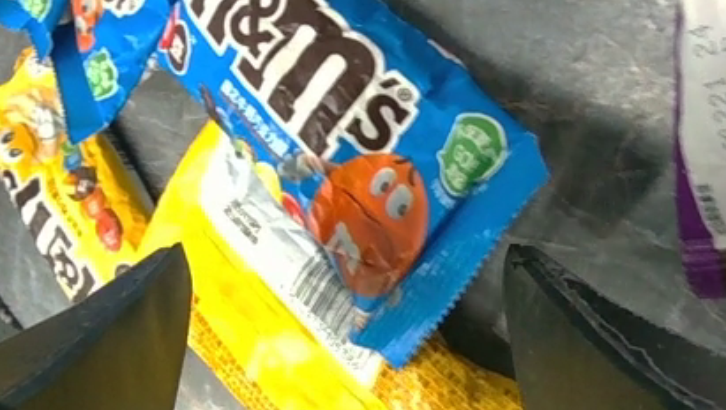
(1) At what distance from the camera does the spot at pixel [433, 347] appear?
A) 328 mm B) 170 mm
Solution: B) 170 mm
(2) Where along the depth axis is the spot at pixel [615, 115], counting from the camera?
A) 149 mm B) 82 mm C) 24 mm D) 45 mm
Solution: A) 149 mm
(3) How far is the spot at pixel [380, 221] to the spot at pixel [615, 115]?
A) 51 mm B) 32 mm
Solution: A) 51 mm
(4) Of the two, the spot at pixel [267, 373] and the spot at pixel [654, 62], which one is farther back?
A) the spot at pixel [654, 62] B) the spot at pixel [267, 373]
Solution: B) the spot at pixel [267, 373]
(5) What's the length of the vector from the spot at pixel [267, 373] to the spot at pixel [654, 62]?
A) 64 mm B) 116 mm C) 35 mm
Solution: B) 116 mm
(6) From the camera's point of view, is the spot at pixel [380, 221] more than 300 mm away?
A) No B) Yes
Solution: A) No
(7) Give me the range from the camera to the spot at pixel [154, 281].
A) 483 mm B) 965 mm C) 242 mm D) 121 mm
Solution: D) 121 mm
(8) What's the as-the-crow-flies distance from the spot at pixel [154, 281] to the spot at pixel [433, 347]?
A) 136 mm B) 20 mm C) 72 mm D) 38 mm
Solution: C) 72 mm
